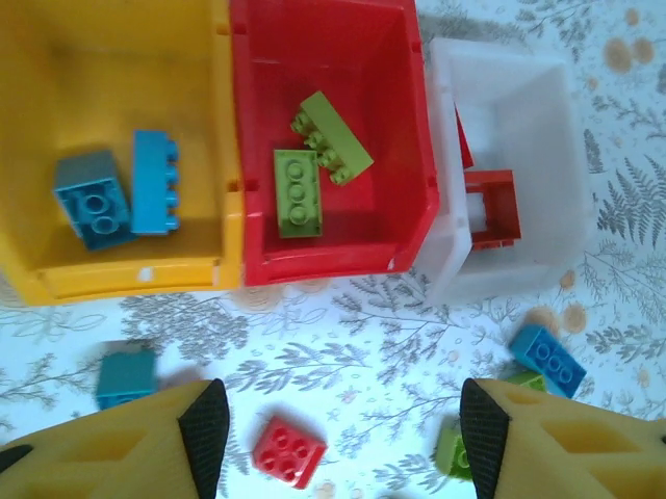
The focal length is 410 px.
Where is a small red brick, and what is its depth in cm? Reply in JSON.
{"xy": [289, 450], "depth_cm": 27.4}
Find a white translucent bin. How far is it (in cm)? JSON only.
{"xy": [500, 286], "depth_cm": 31.6}
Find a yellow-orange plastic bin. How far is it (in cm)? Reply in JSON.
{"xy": [125, 276], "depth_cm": 23.3}
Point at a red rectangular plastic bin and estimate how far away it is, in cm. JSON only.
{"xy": [333, 260], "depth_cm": 27.1}
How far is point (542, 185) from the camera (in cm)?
32.5
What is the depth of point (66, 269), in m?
0.220
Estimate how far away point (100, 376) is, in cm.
24.1
